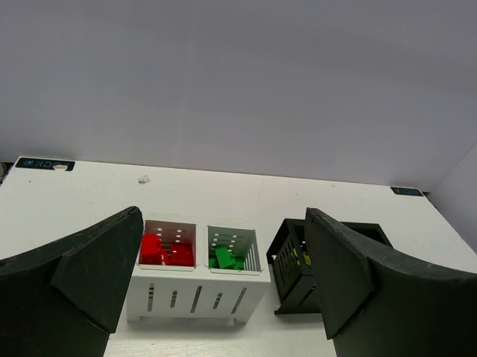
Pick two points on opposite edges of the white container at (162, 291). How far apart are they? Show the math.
Real size ≈ 14.8 cm
Edge pixels: (198, 317), (199, 219)
Size in the image = √((199 − 198)² + (317 − 219)²) = 98 px
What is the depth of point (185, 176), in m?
0.71
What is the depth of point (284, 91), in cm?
62.8
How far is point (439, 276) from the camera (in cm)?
6.1
